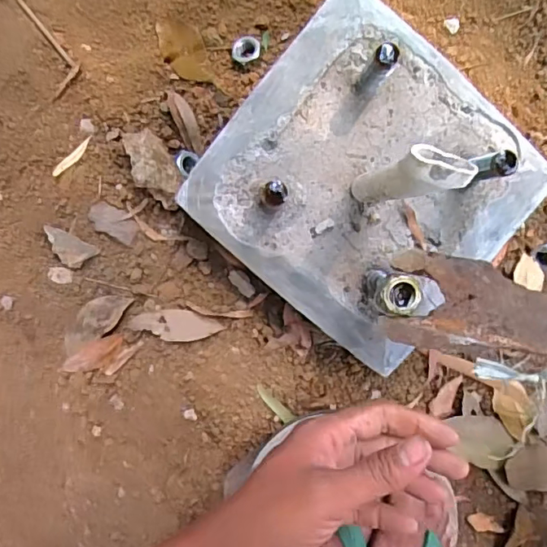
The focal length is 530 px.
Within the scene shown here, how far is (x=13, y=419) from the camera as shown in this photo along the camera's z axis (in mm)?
446

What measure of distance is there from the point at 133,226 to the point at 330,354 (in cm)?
19.5

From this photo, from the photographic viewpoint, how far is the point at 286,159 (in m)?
0.374

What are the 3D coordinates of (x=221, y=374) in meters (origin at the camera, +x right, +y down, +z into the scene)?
(-0.042, 0.082, 0.430)

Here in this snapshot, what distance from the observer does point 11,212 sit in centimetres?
45.3

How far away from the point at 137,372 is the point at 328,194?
212mm

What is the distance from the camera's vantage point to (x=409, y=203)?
37.7 cm

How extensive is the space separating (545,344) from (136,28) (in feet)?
1.329

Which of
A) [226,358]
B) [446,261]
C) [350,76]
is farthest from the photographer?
[226,358]

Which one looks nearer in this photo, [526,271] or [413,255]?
[413,255]

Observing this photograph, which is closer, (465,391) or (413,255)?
(413,255)

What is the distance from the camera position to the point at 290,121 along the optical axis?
36.8 cm

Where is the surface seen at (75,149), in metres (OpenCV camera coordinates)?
(-0.170, -0.107, 0.458)

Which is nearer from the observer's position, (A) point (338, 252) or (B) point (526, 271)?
(A) point (338, 252)

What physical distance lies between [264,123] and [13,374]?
29.5 centimetres

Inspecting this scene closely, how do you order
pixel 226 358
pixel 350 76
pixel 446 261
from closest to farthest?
pixel 446 261
pixel 350 76
pixel 226 358

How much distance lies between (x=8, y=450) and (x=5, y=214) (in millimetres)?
199

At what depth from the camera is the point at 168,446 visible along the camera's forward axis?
0.443 meters

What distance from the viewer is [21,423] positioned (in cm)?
44.6

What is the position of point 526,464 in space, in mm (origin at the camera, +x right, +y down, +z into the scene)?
(220, 166, 465)

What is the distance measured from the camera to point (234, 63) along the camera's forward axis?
0.443 meters

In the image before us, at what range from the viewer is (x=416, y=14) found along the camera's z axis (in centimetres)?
44.0

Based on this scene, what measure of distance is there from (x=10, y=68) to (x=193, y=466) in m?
0.375
